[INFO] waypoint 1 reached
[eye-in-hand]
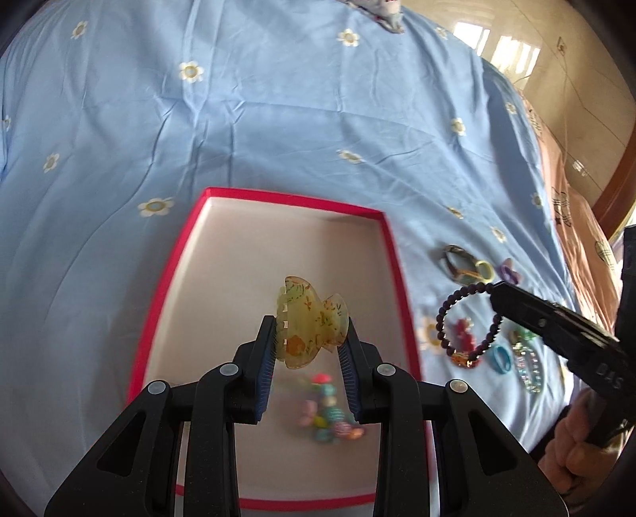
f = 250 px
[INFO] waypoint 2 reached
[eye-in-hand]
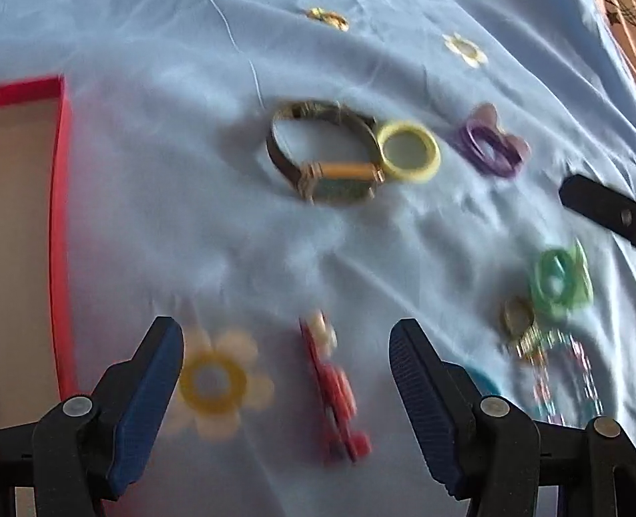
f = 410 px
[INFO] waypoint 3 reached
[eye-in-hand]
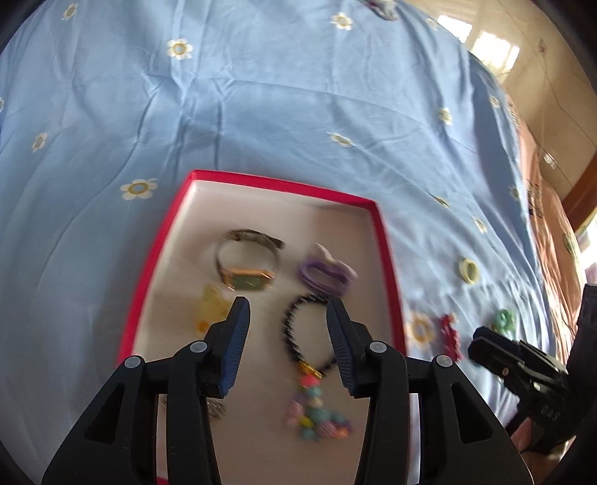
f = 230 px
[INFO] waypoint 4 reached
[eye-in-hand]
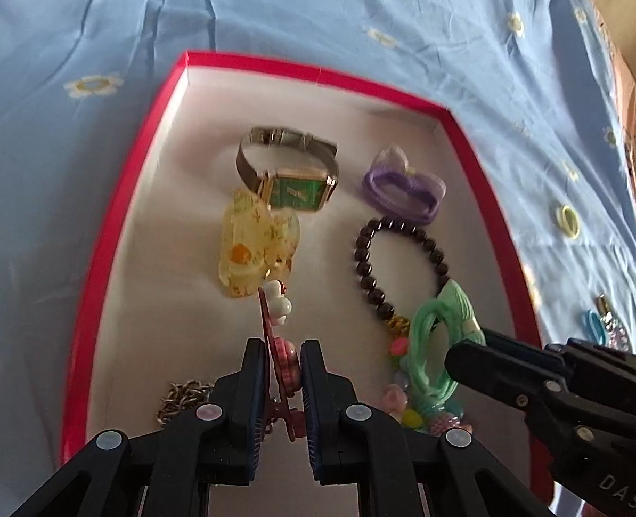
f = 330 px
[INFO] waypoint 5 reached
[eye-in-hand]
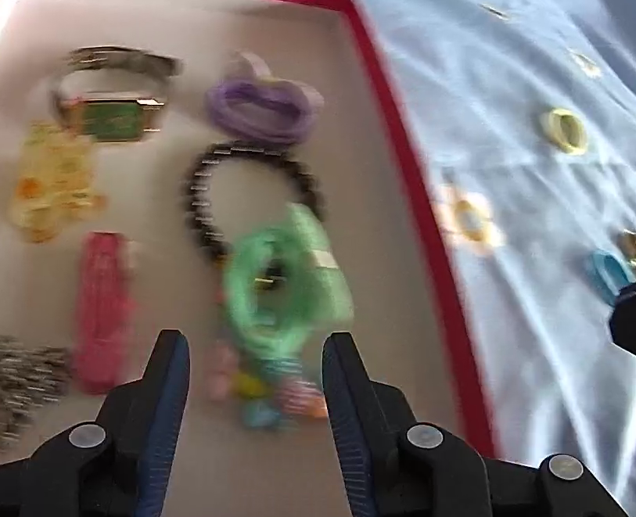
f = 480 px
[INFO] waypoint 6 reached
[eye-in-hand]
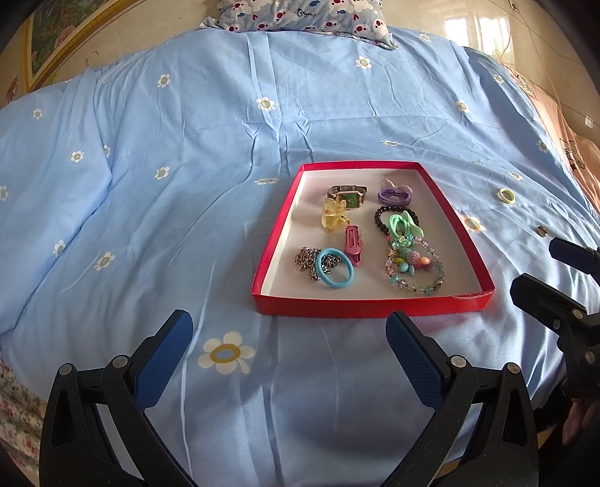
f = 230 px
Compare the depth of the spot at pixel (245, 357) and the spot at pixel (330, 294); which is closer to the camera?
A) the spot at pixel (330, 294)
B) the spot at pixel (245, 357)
B
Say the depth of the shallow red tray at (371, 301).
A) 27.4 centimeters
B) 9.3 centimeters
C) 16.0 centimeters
C
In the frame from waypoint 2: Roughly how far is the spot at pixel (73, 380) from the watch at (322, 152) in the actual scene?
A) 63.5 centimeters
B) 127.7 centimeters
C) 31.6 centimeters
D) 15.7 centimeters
D
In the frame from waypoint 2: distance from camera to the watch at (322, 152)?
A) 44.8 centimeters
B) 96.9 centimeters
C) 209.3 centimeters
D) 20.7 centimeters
D
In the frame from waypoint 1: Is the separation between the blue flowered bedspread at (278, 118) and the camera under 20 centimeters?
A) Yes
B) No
B
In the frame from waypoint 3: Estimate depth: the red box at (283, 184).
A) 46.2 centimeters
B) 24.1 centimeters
B
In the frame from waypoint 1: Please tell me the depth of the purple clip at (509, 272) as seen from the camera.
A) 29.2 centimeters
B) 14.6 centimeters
A
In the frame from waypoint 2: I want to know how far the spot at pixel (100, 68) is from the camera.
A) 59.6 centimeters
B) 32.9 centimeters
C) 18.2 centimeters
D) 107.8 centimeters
C
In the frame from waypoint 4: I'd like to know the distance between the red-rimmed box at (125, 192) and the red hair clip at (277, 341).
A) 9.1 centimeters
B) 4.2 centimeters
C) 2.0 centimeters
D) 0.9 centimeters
A
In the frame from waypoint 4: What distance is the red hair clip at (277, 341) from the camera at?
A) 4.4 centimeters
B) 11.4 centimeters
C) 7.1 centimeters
B
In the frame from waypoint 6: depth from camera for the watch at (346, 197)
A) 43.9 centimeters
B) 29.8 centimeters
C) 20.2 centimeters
B
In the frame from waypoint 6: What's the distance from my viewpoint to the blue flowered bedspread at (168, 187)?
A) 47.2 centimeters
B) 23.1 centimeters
A
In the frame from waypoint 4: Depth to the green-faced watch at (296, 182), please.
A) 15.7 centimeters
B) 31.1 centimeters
A
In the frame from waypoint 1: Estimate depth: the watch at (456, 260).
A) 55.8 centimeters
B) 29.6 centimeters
B
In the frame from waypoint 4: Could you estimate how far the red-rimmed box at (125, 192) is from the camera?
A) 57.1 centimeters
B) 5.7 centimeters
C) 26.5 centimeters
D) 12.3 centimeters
D
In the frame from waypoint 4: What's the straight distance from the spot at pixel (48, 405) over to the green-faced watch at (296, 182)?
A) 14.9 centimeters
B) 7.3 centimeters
A
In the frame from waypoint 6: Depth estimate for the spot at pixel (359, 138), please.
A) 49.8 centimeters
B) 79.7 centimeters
A
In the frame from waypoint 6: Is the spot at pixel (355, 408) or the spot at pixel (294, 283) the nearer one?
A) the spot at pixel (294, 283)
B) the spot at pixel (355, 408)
B
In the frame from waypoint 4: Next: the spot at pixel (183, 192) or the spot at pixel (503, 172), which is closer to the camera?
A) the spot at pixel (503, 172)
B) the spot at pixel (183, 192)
B
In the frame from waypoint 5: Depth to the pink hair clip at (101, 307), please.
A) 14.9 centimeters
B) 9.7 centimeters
A
